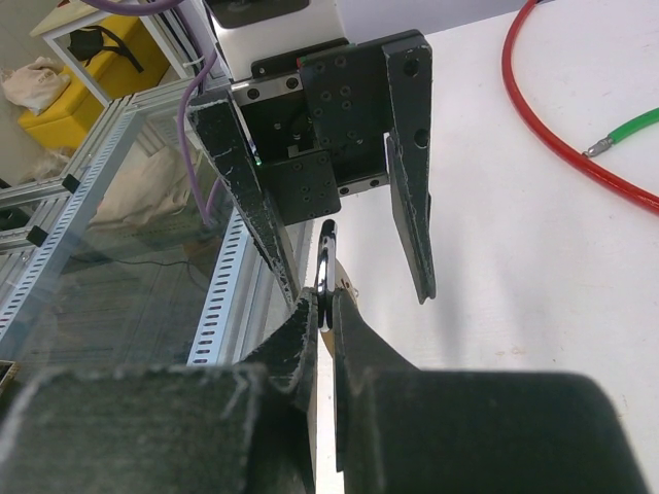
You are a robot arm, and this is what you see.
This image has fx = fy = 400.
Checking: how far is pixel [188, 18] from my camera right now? 75.9 cm
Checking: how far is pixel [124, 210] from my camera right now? 71.1 cm
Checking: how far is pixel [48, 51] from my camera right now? 243.1 cm
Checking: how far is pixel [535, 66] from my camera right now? 52.6 cm
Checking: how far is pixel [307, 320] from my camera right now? 10.8 cm
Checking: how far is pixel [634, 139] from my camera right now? 41.1 cm
